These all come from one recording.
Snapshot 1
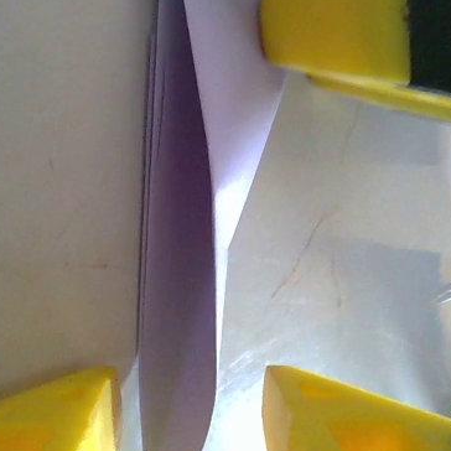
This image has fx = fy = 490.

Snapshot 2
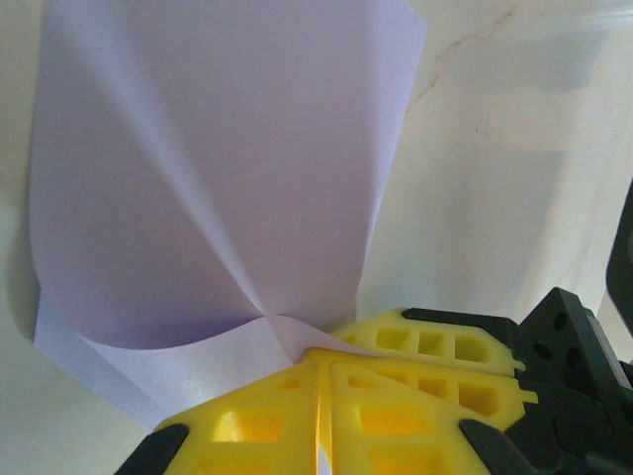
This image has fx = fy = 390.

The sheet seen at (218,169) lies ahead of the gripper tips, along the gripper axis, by 21 millimeters.
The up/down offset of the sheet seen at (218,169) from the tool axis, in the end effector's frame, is 46 millimeters up.
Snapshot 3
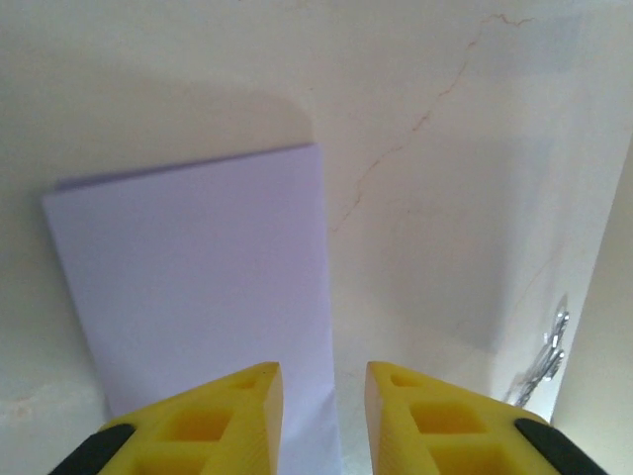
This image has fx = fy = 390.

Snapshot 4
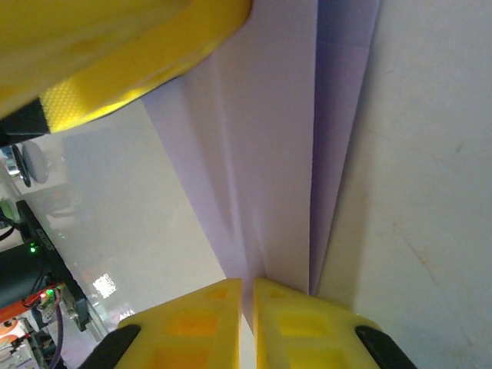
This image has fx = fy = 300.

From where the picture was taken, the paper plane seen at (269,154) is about 76 millimeters away.
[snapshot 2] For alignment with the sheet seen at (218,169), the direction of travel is left.
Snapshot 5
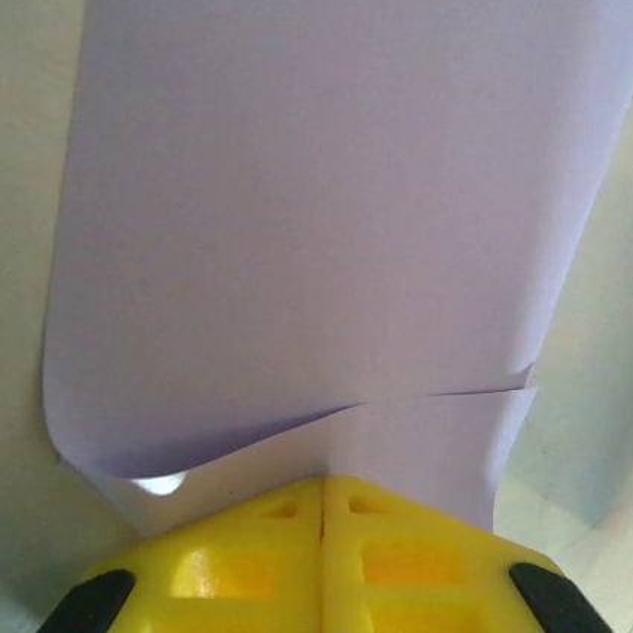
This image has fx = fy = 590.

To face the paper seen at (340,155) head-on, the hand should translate 2 millimeters right and 55 millimeters up.
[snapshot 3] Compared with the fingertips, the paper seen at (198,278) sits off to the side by 44 millimeters left.
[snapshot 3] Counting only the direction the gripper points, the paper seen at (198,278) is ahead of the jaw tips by 49 millimeters.
